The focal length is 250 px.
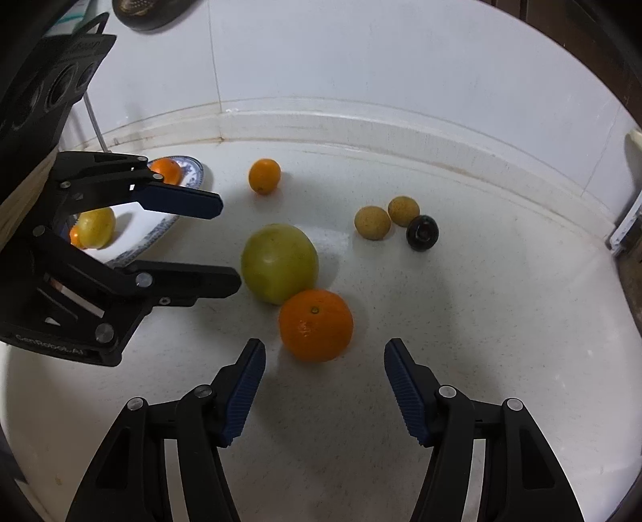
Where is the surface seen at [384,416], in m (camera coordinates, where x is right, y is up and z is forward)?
(0.034, -0.078, 0.120)

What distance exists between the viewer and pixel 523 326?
14.9cm

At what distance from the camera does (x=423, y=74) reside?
7.68 inches

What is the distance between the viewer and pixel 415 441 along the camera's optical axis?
11.0 centimetres

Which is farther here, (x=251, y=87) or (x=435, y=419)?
(x=251, y=87)

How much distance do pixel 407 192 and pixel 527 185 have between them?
7.90 inches

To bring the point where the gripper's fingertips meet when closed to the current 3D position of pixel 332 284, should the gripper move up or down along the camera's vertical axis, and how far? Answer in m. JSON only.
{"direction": "up", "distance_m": 0.031}

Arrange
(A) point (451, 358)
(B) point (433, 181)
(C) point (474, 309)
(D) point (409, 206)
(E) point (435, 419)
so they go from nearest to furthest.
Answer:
(E) point (435, 419), (A) point (451, 358), (C) point (474, 309), (D) point (409, 206), (B) point (433, 181)

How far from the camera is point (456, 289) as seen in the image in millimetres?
169

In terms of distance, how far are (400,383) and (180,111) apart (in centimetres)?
46.2

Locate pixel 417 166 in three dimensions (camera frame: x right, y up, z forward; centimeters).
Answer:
(11.5, 13.6, 27.0)

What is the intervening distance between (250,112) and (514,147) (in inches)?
14.27

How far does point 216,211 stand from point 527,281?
10.35 inches

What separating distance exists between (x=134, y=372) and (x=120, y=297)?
9.7 cm

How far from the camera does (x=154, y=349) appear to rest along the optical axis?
136 mm

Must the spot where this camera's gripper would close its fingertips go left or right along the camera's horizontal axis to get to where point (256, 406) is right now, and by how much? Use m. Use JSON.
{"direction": "left", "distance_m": 0.039}

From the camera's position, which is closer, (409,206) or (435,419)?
(435,419)

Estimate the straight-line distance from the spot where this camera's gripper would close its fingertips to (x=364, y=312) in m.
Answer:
0.040

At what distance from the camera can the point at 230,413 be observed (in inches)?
2.68

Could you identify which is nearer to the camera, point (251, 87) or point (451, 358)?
point (451, 358)

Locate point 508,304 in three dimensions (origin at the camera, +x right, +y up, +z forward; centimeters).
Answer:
(14.9, -2.3, 16.0)

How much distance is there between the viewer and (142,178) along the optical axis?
0.350 ft

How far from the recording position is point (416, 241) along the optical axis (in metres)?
0.178

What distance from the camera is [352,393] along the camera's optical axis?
128mm

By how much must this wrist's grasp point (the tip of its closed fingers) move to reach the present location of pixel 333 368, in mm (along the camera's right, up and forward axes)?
(4, -16, 7)

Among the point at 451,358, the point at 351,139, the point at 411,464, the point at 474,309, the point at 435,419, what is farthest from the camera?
the point at 351,139

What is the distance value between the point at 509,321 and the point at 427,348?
8.0cm
